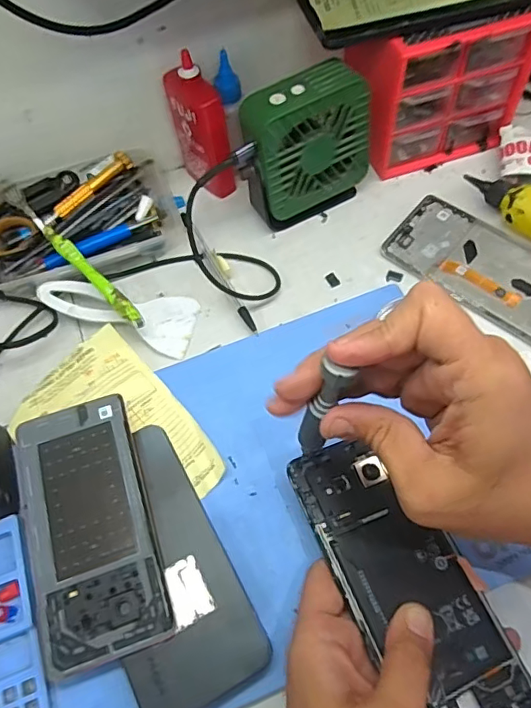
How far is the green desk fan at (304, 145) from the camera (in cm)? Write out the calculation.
Edges: (304, 70), (304, 220)
True span ≈ 12.3 cm
Apparent span = 220 - 70 = 150 px
Focal length ≈ 530 px
Distance from the camera = focal length * true span / apparent span = 530 * 12.3 / 150 = 43.5 cm
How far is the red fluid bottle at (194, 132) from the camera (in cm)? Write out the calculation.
Edges: (182, 49), (222, 198)
True span ≈ 13.2 cm
Apparent span = sqrt((222 - 182)^2 + (198 - 49)^2) = 154 px
Distance from the camera = focal length * true span / apparent span = 530 * 13.2 / 154 = 45.4 cm
